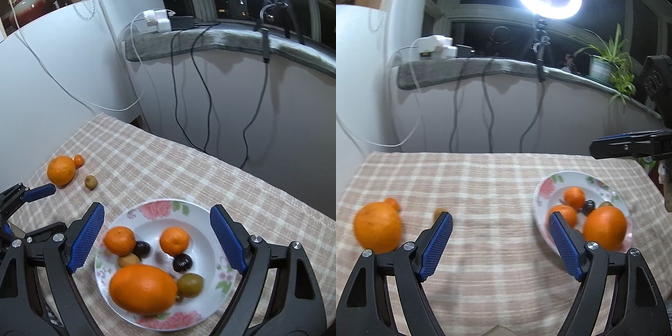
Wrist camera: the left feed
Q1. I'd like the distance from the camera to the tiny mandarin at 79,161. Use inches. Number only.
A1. 13.0

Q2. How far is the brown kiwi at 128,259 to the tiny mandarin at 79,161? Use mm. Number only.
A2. 258

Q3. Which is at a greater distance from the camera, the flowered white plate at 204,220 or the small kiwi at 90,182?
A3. small kiwi

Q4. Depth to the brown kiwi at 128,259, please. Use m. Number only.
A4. 0.174

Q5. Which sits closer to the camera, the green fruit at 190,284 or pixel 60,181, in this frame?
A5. green fruit at 190,284

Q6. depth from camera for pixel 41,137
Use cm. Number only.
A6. 35.3

